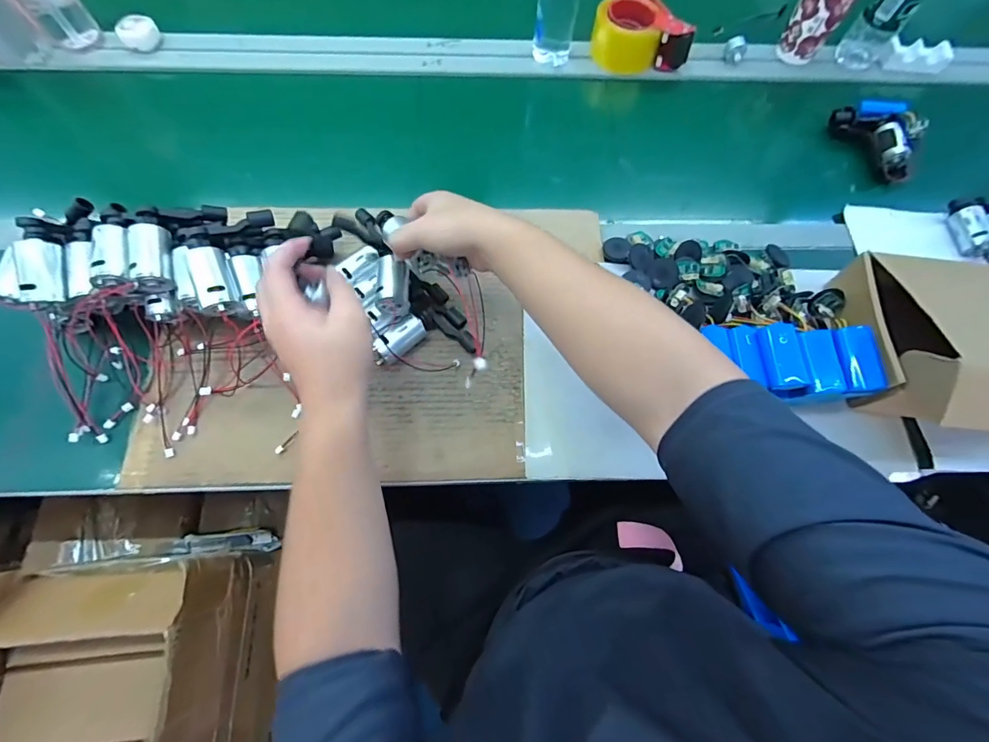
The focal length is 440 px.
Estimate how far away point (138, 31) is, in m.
0.674
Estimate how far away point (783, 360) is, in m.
0.452
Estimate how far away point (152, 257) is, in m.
0.426
